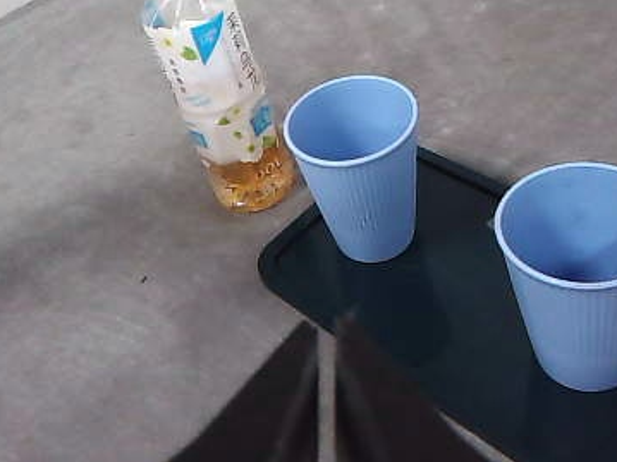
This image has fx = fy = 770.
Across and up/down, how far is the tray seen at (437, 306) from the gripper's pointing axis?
Right 7 centimetres, then down 19 centimetres.
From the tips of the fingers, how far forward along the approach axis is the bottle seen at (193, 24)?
37 centimetres.
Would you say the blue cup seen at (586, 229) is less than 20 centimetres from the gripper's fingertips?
No.
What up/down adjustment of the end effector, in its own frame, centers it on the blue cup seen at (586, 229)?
Down 12 centimetres.
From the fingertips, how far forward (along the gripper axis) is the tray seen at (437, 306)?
31 centimetres.
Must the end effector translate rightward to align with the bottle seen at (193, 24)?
No.
